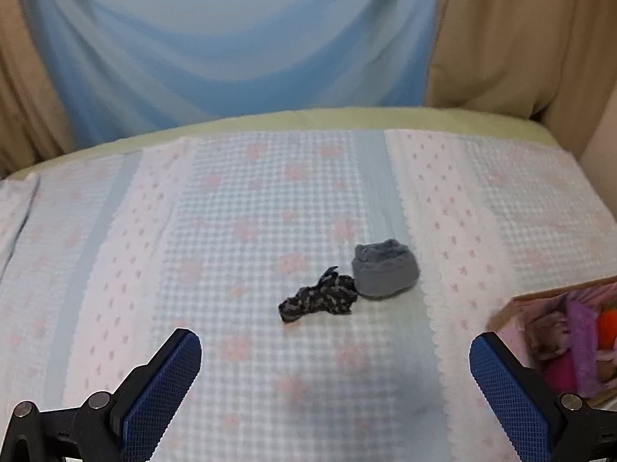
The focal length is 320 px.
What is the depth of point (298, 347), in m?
0.434
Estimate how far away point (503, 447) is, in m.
0.331
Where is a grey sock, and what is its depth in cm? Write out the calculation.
Location: (384, 267)
Edge pixels: (353, 274), (416, 263)
Size in the image = sqrt((416 - 353)^2 + (274 - 263)^2) = 64 px
Physical size: about 9.1 cm
Distance = focal length * physical size / size in the image = 320 * 9.1 / 64 = 45.5 cm
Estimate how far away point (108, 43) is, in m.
0.681
